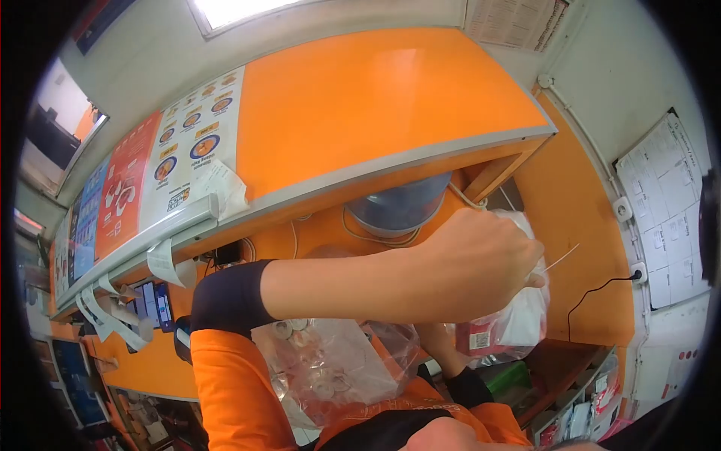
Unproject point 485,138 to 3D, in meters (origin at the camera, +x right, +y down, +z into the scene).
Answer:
(0.158, -0.117, 0.258)

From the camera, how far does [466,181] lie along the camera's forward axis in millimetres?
641

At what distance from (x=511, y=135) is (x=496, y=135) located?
0.035m

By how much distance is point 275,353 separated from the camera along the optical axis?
11.33 inches

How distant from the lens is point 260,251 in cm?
58.1

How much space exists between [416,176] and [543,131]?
0.246 meters

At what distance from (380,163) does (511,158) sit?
0.300 m

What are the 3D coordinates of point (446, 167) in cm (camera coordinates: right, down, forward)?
(11.1, -8.2, 29.5)

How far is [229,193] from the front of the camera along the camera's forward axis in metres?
0.236

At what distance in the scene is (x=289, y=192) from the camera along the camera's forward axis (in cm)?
24.2

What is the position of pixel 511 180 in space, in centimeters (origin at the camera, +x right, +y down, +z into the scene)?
(79.1, -24.9, 104.4)

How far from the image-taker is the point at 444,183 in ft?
1.182

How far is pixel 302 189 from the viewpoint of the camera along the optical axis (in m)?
0.243

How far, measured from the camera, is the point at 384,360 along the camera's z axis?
11.23 inches

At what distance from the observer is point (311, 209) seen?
28.7 centimetres
